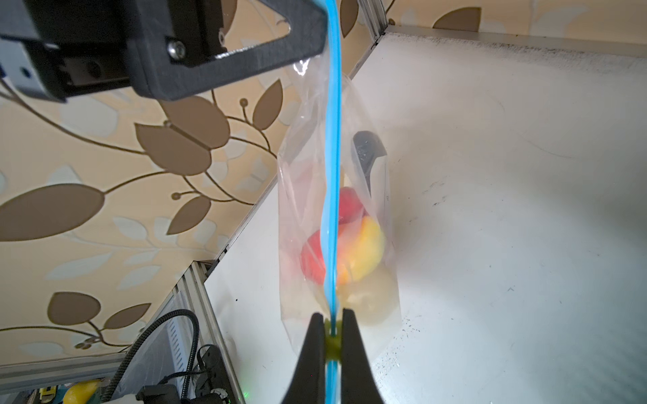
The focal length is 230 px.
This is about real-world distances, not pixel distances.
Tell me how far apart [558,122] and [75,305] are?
889 millimetres

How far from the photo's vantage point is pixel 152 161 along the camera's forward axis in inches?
16.58

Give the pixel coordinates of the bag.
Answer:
(304, 157)

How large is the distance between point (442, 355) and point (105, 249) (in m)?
0.610

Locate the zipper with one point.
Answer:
(333, 140)

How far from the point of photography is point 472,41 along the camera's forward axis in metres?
0.410

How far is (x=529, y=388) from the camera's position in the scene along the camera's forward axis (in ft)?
0.751

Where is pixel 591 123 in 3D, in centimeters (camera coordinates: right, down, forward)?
(32.2, -8.6, 28.1)

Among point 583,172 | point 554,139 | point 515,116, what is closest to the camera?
point 583,172

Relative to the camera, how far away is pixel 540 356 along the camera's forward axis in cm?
23.3

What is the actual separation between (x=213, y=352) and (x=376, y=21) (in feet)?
2.516

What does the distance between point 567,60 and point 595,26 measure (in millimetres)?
52

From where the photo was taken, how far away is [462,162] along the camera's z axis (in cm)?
34.0

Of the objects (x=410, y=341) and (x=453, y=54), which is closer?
(x=410, y=341)

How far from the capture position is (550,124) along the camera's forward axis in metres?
0.302

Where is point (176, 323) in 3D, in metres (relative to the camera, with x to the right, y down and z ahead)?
(-0.364, 0.277, 0.528)

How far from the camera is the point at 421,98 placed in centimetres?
41.8

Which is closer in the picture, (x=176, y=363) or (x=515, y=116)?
(x=515, y=116)

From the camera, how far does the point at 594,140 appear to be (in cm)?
27.3
